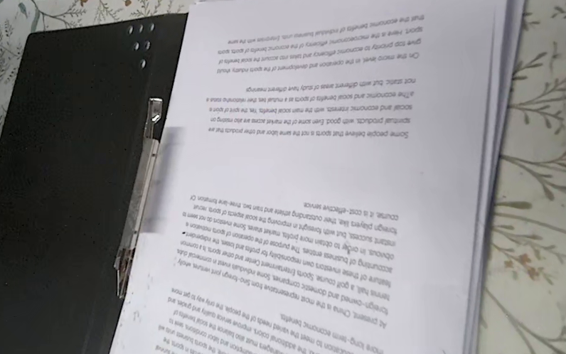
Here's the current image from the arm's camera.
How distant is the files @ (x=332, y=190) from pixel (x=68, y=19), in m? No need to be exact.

Just about 0.36 meters.

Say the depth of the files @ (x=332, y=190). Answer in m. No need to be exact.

That's 0.25 meters.

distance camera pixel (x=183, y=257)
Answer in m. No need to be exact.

Somewhere near 0.31 meters.

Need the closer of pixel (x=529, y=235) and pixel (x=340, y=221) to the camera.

Closer: pixel (x=529, y=235)

